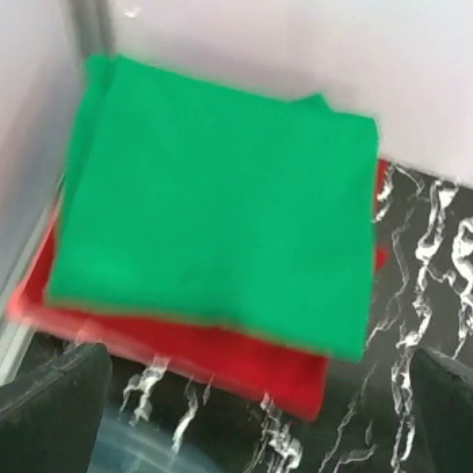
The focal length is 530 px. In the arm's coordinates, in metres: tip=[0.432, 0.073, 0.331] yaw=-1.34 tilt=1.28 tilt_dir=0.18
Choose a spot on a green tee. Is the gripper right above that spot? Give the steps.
Green tee: pixel (217, 239)
Going straight down, the gripper lands at: (199, 470)
Gap right in the picture ≈ -0.002 m
Gap up in the picture ≈ 0.141 m
Picture right, in the arm's axes = (cos(yaw), sin(yaw)) = (cos(-1.34), sin(-1.34)) = (0.229, -0.973)
Picture up, in the arm's axes = (-sin(yaw), cos(yaw)) = (0.973, 0.229)
Move = gap right * picture right + gap up * picture up = -0.002 * (0.229, -0.973) + 0.141 * (0.973, 0.229) = (0.137, 0.034) m
New position = tip + move = (0.432, 0.073) + (0.137, 0.034) = (0.569, 0.107) m
Length of the move = sqrt(0.137^2 + 0.034^2) = 0.141 m
Lined up (within 0.02 m)? 0.141 >= 0.02, so no
